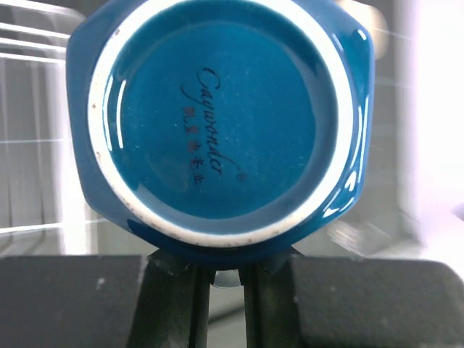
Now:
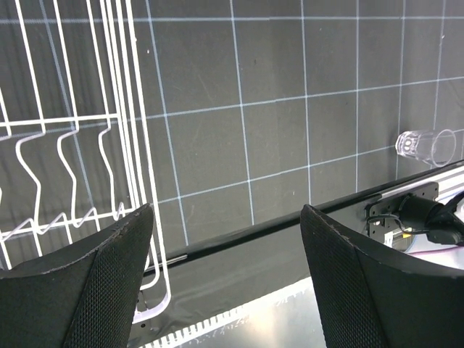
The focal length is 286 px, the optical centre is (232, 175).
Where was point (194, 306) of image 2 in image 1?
out of view
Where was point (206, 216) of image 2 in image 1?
hidden
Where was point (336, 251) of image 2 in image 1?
on the gripper
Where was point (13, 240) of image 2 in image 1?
out of view
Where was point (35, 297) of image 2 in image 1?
on the gripper
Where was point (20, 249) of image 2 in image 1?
out of view
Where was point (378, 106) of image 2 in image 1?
hidden
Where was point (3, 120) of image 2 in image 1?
out of view
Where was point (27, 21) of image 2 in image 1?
out of view
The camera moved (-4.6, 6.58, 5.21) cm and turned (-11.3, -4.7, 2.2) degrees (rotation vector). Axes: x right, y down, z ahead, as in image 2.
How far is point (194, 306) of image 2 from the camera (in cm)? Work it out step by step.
Match in image 1: out of view, so can't triangulate
Depth ≈ 42.0 cm
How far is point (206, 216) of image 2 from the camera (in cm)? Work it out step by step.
Match in image 1: hidden, so can't triangulate
Depth ≈ 40.3 cm
